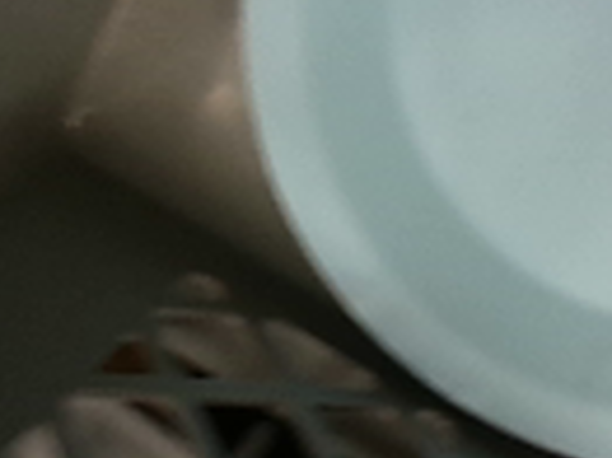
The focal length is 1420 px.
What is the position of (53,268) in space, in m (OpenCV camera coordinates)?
(-0.045, 0.007, 0.257)

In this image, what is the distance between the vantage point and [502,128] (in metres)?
0.268

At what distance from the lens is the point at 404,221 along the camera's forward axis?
0.894 feet

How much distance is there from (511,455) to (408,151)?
0.200 ft

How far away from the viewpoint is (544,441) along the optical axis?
0.872 feet

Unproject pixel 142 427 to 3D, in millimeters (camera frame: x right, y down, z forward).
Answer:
(-26, 32, 231)

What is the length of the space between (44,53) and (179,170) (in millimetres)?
39

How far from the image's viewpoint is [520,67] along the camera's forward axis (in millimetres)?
264

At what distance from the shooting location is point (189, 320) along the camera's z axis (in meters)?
0.262

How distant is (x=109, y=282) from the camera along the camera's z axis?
0.855 ft

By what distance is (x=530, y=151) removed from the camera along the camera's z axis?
26.8cm

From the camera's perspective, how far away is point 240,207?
0.288m

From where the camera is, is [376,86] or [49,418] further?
[376,86]

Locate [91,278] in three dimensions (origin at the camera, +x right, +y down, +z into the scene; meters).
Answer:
(-0.039, 0.009, 0.259)

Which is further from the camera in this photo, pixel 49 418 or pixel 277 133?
pixel 277 133

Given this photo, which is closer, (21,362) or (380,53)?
(21,362)

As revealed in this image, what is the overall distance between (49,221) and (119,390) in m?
0.047

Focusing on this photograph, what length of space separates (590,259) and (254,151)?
0.069 m

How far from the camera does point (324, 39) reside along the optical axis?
266 millimetres

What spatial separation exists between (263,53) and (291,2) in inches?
0.42

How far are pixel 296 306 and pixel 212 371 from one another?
3.4 centimetres
